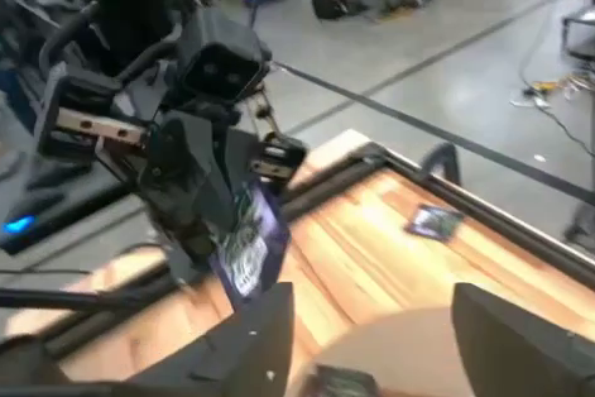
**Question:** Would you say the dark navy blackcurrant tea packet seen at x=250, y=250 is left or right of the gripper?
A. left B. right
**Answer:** A. left

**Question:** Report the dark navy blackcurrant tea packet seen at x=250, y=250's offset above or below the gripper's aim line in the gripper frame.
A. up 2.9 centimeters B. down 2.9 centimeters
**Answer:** B. down 2.9 centimeters

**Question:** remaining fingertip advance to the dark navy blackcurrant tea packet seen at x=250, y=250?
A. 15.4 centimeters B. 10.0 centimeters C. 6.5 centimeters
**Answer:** B. 10.0 centimeters

